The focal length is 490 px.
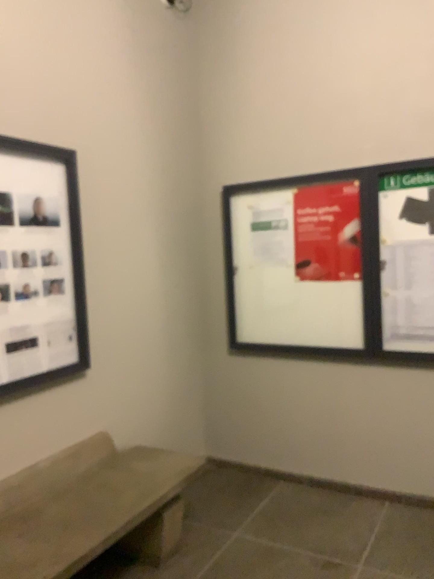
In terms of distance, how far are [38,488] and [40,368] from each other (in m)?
0.55

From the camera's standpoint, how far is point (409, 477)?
2873 millimetres

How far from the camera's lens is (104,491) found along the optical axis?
228 cm

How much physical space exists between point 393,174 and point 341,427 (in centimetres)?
157

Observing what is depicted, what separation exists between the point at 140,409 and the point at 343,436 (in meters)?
1.28

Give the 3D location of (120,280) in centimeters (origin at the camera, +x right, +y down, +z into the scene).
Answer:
(-57, -2, 287)

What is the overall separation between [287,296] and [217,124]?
1278 millimetres

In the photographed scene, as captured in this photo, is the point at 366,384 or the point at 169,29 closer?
the point at 366,384

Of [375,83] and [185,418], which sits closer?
[375,83]

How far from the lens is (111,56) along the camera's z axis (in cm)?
279

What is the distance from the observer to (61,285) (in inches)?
96.8

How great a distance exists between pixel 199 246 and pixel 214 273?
0.24 meters

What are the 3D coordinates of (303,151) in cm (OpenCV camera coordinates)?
(55, -83, 307)

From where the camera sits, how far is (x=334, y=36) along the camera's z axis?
2918 mm

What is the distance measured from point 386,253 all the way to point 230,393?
144 cm

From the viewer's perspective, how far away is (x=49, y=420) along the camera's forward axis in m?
2.38

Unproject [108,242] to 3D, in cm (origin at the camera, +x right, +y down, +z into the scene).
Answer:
(-61, -24, 279)

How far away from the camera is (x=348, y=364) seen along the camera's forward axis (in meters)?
3.02

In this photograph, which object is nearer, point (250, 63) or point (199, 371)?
point (250, 63)

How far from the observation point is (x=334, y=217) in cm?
299

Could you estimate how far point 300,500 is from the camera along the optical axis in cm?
295

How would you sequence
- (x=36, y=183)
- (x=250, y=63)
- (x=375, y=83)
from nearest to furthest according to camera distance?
(x=36, y=183) < (x=375, y=83) < (x=250, y=63)

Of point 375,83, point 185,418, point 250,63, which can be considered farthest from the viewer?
point 185,418
